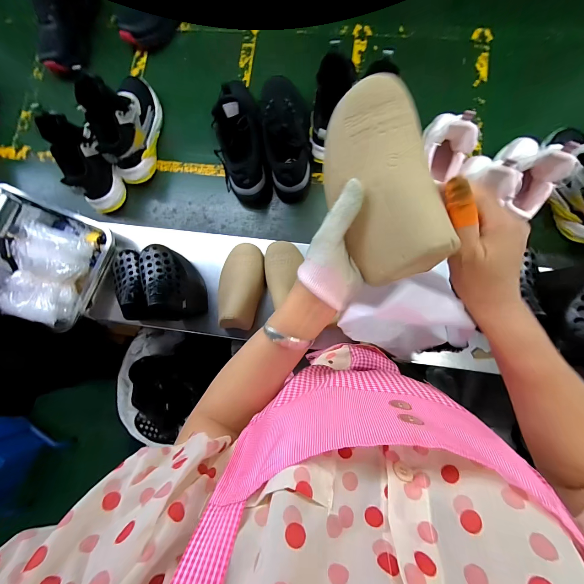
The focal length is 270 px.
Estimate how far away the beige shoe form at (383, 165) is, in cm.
25.5
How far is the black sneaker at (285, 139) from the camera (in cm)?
61.8
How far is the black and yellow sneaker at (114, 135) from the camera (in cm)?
62.5
